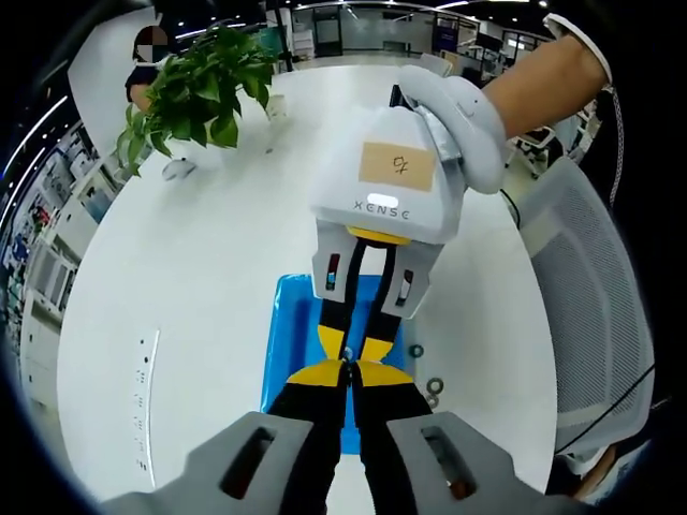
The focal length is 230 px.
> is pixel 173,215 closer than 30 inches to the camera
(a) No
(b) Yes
b
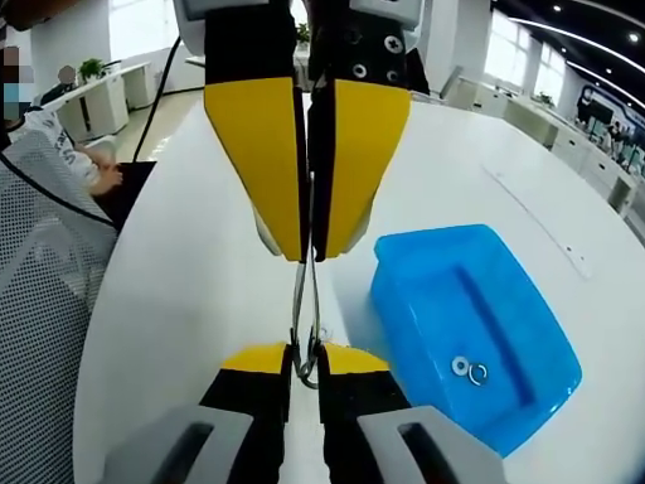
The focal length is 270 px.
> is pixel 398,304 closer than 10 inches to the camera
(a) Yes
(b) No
a
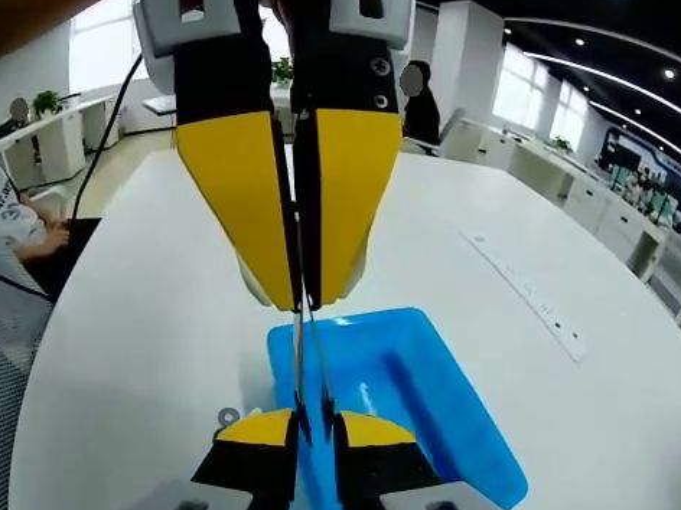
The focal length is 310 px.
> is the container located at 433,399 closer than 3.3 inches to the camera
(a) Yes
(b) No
b
